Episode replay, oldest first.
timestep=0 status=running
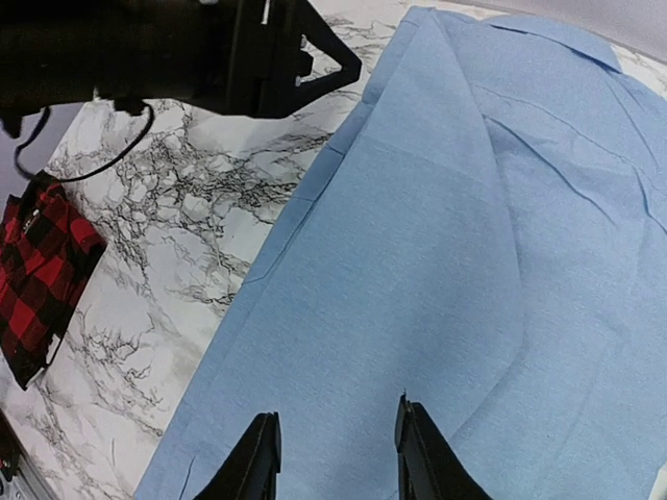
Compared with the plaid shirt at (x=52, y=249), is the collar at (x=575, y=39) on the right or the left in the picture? Right
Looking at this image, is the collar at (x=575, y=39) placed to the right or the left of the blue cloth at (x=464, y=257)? Right
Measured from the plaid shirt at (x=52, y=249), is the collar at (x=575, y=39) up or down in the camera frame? Up
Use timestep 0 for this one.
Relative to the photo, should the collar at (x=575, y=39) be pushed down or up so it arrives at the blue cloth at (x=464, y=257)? Down
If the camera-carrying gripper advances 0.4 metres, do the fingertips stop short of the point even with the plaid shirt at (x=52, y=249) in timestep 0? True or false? False
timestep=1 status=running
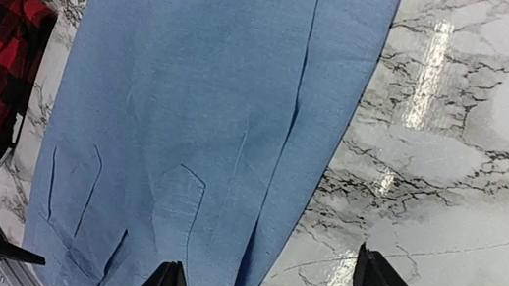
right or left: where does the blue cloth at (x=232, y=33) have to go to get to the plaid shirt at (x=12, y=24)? Left
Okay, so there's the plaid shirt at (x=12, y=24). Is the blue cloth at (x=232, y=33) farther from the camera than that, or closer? Closer
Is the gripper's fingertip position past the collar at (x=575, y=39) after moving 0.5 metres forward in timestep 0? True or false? True
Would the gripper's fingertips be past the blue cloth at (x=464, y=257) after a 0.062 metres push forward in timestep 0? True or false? False
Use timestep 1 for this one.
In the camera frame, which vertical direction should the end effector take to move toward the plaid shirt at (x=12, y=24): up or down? Up
